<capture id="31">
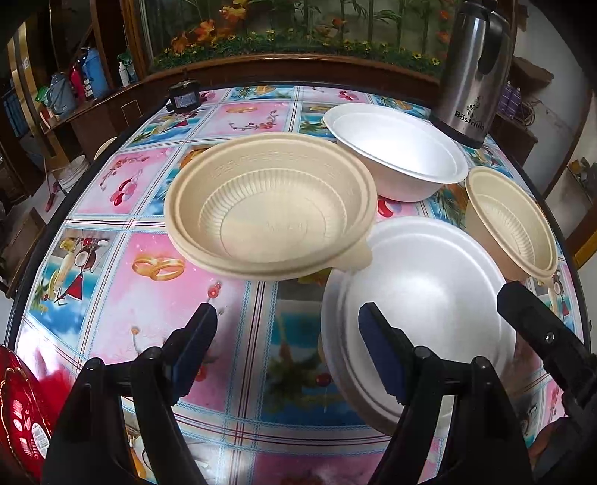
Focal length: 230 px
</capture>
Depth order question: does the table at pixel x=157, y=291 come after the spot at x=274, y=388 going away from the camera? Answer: yes
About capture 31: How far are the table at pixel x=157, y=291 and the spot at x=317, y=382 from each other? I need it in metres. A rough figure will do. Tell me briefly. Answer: Best guess: 0.13 m.
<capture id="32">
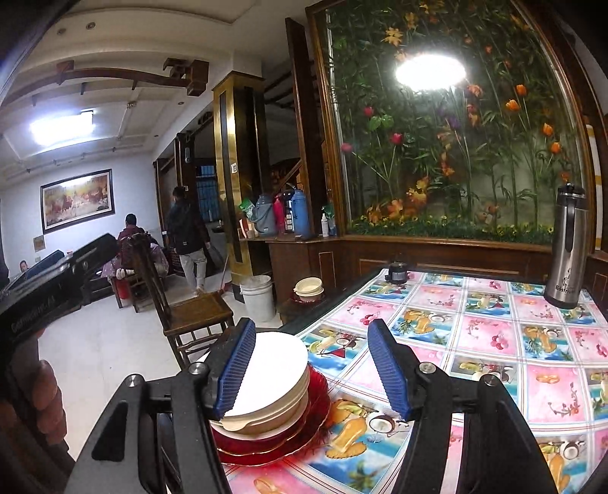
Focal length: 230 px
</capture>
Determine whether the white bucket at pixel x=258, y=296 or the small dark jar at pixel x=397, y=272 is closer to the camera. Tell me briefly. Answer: The small dark jar, it seems.
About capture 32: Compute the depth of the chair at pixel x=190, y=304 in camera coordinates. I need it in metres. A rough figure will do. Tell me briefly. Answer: Roughly 1.36 m.
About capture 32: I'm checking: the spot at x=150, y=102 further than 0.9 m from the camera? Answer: yes
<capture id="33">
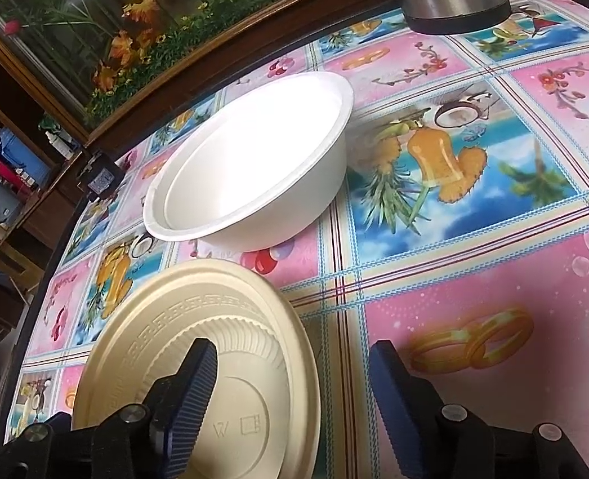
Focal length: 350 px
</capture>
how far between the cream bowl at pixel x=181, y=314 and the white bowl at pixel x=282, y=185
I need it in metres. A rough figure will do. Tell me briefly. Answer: I'd say 0.09 m.
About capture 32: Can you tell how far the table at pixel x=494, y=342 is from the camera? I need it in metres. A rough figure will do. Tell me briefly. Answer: Close to 0.32 m.
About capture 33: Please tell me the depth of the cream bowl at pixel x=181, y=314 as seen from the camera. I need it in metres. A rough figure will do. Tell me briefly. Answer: Somewhere near 0.18 m.
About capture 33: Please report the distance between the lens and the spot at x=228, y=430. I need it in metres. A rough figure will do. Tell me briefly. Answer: About 0.15 m.
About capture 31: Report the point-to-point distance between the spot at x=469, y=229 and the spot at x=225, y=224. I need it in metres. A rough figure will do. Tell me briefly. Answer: I'd say 0.24 m.
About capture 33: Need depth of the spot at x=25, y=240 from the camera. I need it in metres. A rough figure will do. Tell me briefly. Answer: Looks like 1.67 m.
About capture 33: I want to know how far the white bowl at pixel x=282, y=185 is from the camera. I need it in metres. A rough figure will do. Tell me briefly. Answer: Somewhere near 0.15 m.
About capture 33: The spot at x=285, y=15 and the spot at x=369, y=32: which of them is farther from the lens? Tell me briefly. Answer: The more distant is the spot at x=285, y=15.
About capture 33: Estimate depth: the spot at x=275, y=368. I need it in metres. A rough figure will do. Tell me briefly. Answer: The spot at x=275, y=368 sits about 0.16 m away.
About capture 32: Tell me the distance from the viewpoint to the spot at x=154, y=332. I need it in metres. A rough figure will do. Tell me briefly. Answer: 1.91 m, roughly.
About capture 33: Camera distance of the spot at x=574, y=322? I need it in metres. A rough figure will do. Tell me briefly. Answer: Roughly 0.10 m.
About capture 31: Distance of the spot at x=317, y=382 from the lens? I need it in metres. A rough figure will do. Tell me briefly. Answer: Roughly 0.12 m from the viewpoint.
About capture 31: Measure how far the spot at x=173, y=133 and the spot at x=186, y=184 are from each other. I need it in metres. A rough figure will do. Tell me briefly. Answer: I'd say 0.22 m.
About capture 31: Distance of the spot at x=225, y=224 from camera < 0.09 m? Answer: no
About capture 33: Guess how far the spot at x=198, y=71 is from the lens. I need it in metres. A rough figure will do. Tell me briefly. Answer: About 1.06 m from the camera.
